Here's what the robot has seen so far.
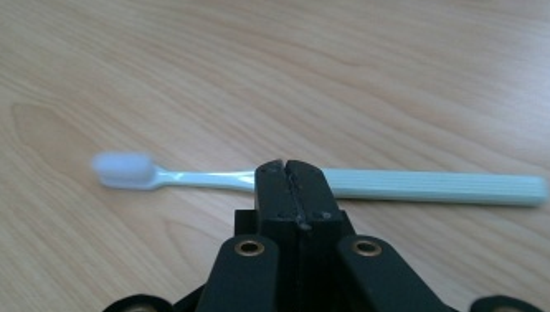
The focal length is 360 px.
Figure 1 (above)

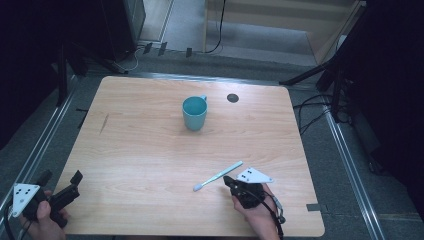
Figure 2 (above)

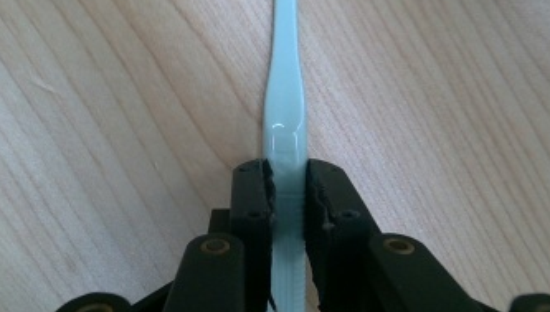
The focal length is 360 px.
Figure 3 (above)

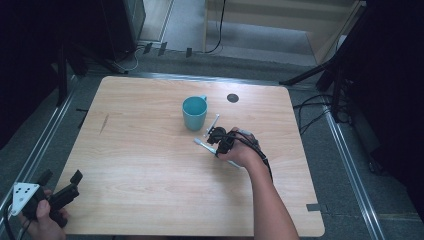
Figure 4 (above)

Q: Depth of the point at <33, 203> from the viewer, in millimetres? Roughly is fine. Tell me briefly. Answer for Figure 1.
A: It's 157 mm away.
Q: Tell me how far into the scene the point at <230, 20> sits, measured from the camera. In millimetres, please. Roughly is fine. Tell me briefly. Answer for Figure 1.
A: Somewhere near 232 mm.
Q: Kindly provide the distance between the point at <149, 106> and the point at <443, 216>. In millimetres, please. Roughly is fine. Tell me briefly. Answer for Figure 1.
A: ~150 mm
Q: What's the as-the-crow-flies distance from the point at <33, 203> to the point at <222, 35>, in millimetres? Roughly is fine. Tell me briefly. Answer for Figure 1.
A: roughly 140 mm
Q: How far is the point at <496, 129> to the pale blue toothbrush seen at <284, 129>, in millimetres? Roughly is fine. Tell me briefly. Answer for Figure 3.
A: Roughly 67 mm.
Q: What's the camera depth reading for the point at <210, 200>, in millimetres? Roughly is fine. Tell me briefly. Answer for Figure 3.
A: About 109 mm from the camera.
